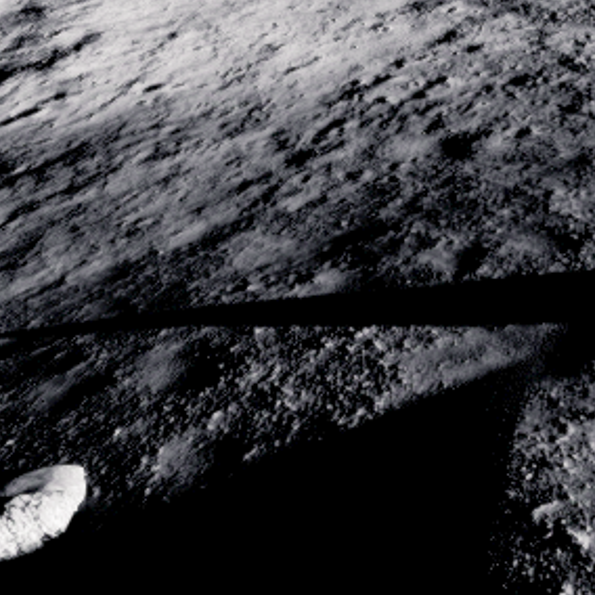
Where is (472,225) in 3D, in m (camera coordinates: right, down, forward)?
(2.24, -0.90, 8.23)

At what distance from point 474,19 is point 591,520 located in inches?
984

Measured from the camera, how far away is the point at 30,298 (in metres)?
9.54

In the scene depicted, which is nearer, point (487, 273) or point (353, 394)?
point (353, 394)

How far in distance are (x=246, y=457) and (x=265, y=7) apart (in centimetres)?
2700

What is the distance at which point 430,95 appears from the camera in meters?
16.2

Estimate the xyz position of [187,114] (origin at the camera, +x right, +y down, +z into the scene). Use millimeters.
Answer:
(-2592, -4571, 17751)

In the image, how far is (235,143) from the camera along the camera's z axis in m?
15.0

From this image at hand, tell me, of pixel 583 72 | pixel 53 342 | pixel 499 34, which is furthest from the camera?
pixel 499 34

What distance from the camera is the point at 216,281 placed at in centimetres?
819

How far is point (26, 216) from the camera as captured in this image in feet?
43.0

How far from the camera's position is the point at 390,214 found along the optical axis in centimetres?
946

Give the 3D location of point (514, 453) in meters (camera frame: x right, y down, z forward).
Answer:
(1.19, 0.85, 3.48)

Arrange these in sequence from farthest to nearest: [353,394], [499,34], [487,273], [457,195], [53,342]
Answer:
[499,34] → [457,195] → [53,342] → [487,273] → [353,394]

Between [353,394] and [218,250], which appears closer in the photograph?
[353,394]

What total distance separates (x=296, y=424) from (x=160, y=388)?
57.7 inches

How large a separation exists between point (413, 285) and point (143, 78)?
16.7 metres

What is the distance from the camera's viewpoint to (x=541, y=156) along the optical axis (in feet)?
34.8

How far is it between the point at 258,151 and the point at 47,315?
22.6 ft

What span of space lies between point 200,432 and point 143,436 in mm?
422

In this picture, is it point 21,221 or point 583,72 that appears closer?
point 21,221

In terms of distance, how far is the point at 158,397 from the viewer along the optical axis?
5.57 meters

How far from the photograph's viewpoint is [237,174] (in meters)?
13.1
